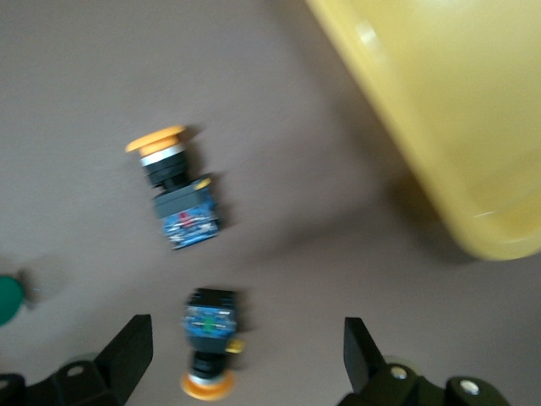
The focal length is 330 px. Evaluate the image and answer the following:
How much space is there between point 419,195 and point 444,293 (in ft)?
0.270

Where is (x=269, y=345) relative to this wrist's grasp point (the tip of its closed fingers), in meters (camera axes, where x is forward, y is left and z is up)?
(0.109, -0.008, -0.058)

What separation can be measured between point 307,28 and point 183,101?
9.9cm

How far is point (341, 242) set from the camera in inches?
9.85

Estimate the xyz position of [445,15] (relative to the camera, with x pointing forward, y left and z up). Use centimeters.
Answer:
(21.3, -11.3, 12.4)

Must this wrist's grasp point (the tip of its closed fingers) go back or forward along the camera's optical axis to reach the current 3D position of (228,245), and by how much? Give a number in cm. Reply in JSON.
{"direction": "forward", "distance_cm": 9.1}

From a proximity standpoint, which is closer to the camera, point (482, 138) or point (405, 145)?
point (405, 145)

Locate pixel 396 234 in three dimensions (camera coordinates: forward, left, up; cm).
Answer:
(24.7, -9.4, -2.3)

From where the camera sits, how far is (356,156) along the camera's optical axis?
0.772 feet

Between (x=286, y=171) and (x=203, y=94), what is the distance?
0.081 metres

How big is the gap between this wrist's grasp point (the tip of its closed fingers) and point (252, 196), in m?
0.105

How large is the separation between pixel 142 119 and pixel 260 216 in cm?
11.2

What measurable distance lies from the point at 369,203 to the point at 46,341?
0.294 meters

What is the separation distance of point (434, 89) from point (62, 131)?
268 mm

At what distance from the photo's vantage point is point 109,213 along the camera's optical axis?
25.3 cm

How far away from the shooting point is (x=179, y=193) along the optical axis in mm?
218

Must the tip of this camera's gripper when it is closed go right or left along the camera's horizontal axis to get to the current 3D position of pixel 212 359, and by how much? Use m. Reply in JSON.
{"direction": "left", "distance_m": 0.034}

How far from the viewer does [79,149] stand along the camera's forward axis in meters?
0.243

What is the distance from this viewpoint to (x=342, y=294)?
26.0cm

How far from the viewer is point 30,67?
231mm

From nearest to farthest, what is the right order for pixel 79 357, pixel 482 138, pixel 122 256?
pixel 482 138, pixel 122 256, pixel 79 357

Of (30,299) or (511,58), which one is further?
(30,299)

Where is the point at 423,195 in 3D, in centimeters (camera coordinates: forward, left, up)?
(23.9, -11.1, 0.6)

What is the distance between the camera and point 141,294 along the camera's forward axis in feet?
0.877

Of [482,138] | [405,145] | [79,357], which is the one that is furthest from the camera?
[79,357]

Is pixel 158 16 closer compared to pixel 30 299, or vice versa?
pixel 158 16

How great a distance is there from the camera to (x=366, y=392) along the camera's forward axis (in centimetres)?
9.3
